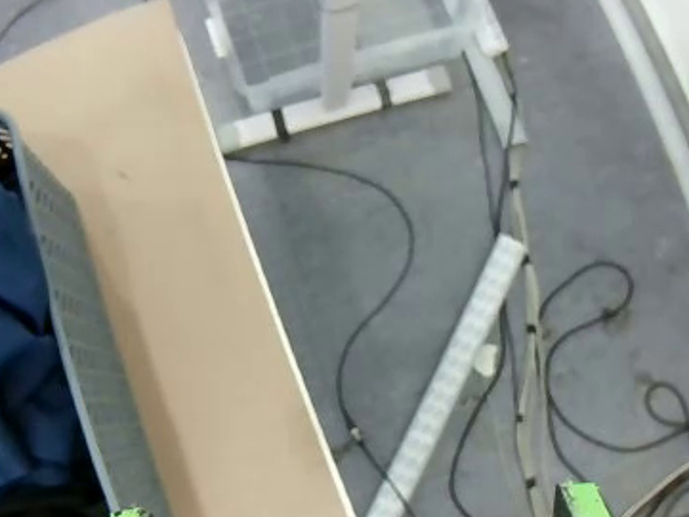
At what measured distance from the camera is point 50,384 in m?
0.353

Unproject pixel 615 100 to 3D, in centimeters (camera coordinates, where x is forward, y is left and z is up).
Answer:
(146.9, -60.6, 37.2)

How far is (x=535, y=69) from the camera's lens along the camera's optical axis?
58.17 inches

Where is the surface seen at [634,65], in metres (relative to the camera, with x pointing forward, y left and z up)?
(1.484, -0.665, 0.465)

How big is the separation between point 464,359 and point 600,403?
0.994ft

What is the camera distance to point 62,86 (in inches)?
20.29

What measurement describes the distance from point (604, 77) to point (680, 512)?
3.228 ft

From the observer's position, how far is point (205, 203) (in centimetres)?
49.6

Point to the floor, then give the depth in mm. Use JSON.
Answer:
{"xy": [506, 357], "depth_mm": 1353}

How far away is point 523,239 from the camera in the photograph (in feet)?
4.584

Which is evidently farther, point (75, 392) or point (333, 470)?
point (333, 470)

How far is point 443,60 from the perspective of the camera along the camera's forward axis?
145.0 cm

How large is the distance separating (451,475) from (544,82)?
87.2 centimetres

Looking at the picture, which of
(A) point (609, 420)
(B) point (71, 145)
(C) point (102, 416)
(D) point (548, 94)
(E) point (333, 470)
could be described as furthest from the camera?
(D) point (548, 94)

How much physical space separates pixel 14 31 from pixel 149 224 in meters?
1.289

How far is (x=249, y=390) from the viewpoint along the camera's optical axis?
471 mm

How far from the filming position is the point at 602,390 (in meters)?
1.339

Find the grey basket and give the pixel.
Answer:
(96, 376)
